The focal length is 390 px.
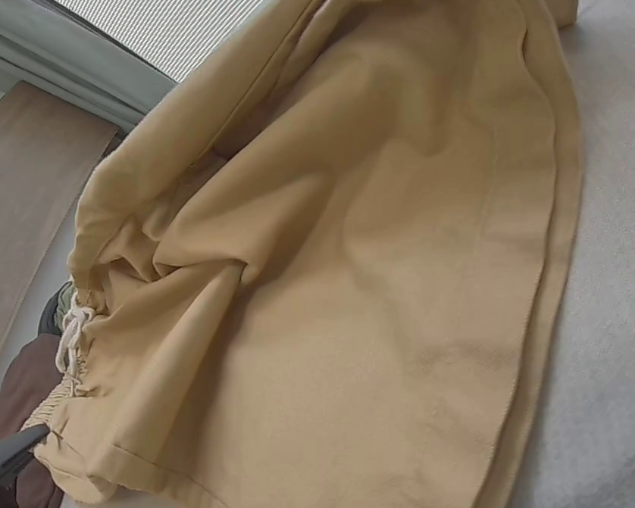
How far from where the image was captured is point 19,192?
0.959 meters

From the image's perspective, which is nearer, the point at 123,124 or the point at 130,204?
the point at 130,204

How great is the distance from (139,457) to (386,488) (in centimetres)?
10.7

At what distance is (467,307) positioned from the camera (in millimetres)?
97

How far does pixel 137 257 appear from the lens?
8.80 inches

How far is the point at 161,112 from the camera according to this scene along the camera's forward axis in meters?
0.165

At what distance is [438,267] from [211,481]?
4.55 inches

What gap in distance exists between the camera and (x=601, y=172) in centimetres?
8.8

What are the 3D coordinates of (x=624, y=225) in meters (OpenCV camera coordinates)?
(0.069, -0.009, 0.078)

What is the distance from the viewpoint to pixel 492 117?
0.114 meters

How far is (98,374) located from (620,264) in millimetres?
354

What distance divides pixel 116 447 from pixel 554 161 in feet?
0.588

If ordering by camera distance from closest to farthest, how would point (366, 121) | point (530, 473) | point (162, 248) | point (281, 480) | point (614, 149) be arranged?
point (530, 473) < point (614, 149) < point (281, 480) < point (366, 121) < point (162, 248)

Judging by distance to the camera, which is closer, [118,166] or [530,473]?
[530,473]

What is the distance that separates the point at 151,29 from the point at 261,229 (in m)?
1.310

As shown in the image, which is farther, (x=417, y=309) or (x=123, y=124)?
(x=123, y=124)

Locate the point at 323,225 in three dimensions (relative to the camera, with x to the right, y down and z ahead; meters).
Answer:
(0.003, -0.011, 0.157)

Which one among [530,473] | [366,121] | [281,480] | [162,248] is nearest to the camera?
[530,473]

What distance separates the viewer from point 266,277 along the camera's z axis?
0.573ft

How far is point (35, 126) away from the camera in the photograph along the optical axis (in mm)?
1081

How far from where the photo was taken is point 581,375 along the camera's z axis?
69mm

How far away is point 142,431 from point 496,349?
0.134 m

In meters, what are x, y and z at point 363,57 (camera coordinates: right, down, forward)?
(0.015, -0.067, 0.130)
